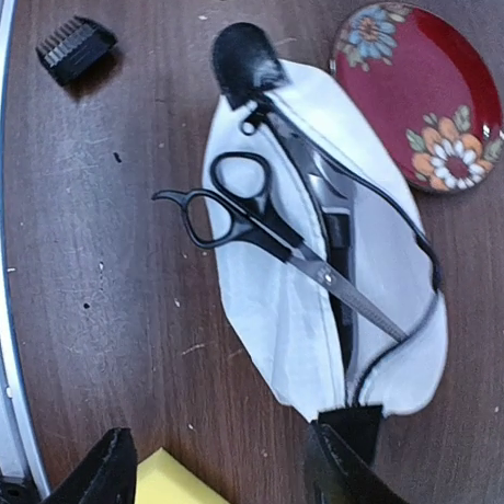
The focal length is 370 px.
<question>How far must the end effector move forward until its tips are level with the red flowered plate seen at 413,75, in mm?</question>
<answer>210 mm</answer>
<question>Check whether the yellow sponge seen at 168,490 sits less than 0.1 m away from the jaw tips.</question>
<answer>No</answer>
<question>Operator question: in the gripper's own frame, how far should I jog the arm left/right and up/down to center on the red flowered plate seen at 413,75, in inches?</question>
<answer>Right: 6.0 in and up: 4.5 in</answer>
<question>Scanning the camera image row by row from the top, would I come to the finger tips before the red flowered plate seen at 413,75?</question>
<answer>No</answer>
